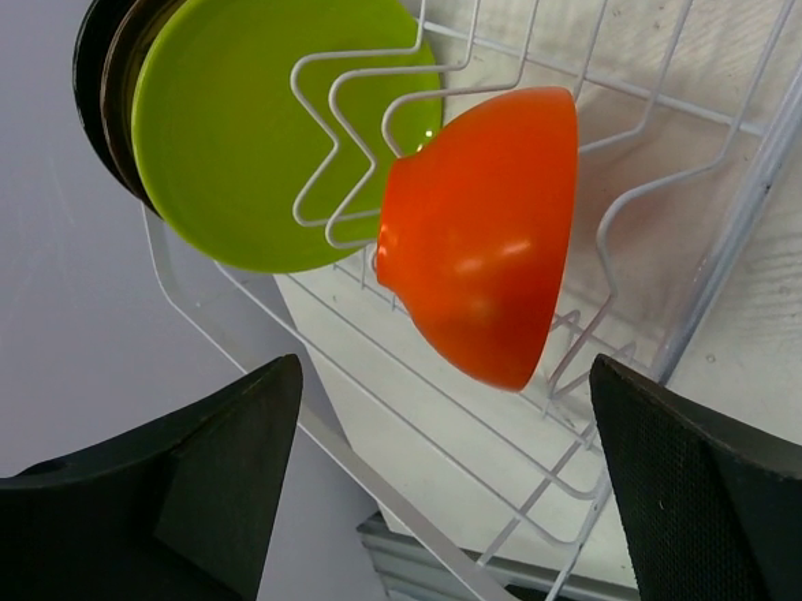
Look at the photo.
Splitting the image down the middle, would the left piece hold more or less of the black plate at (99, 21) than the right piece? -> More.
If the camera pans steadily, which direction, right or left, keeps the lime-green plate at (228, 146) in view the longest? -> Left.
